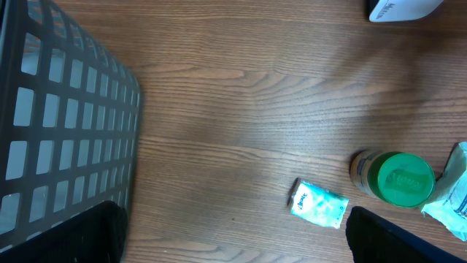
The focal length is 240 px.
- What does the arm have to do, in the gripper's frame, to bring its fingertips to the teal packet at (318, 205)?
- 12.2 centimetres right / 17.4 centimetres down / 19.1 centimetres forward
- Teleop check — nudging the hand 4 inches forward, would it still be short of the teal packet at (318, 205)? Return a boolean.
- true
